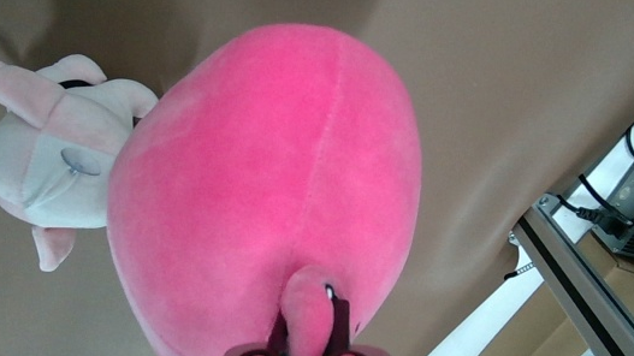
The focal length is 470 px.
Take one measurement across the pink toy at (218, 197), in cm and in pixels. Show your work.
Actual size ≈ 12.4 cm
Edge pixels: (121, 152), (395, 280)
Size in pixels = sqrt((395 - 121)^2 + (280 - 152)^2) = 302 px
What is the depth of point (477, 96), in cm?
48.4
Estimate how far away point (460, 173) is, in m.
0.530
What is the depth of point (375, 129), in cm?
18.4
